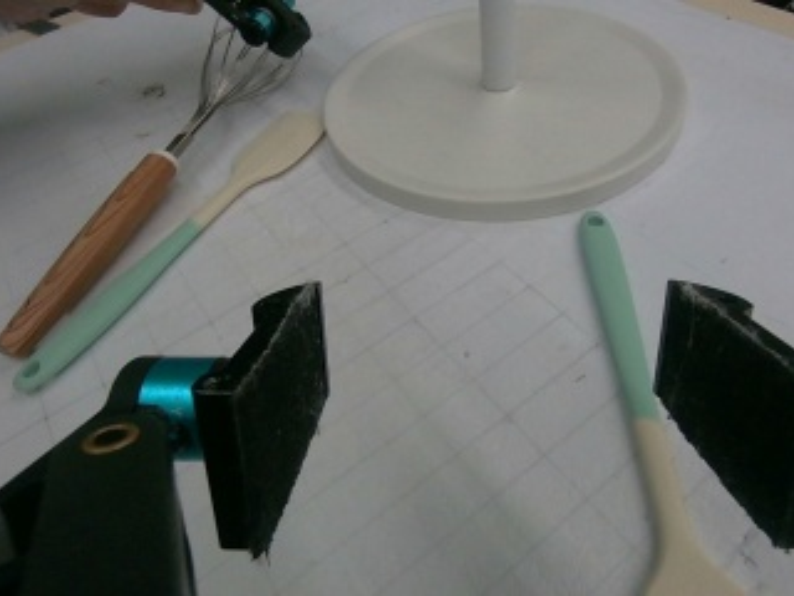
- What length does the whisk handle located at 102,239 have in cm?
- 12.3 centimetres.
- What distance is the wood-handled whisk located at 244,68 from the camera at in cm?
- 38.0 centimetres.
